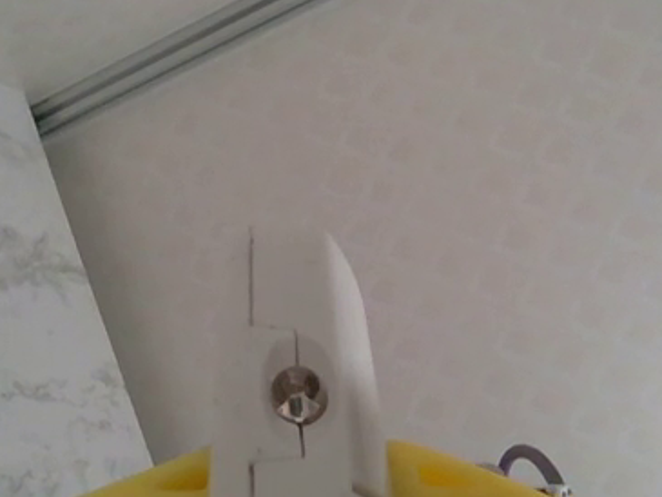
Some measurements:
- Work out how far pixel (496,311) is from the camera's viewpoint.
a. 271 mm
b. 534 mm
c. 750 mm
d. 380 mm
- c
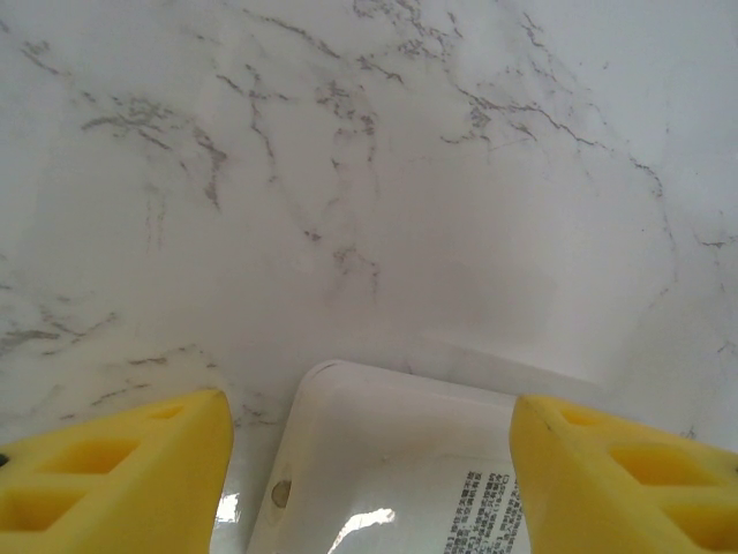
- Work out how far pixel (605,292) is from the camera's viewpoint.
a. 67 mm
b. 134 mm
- b
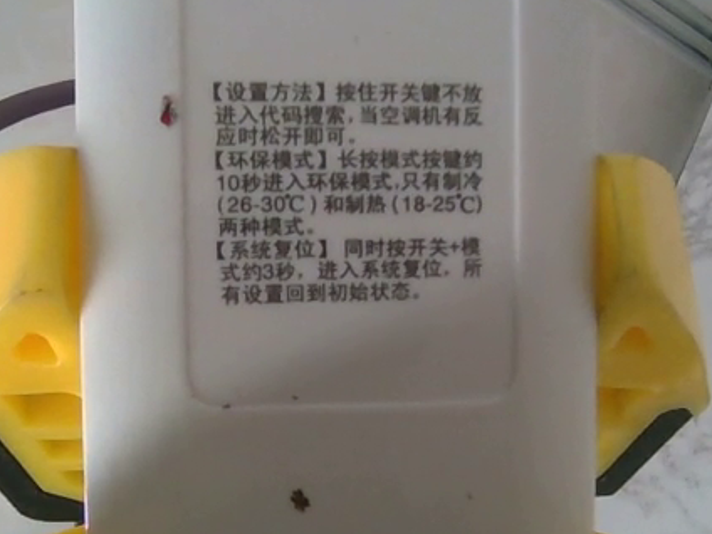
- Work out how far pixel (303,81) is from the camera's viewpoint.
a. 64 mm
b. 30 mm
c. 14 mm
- a
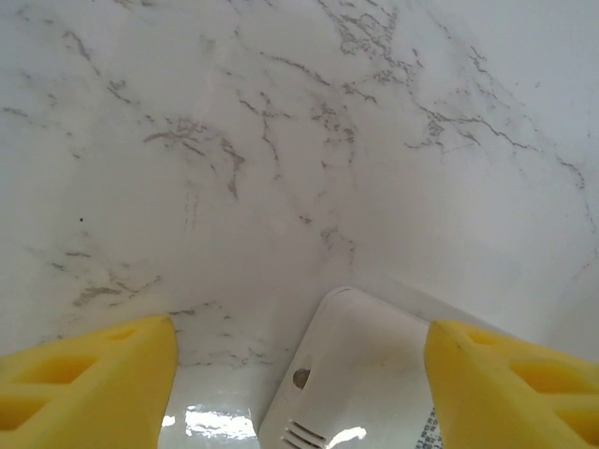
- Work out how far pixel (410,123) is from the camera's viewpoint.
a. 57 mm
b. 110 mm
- b
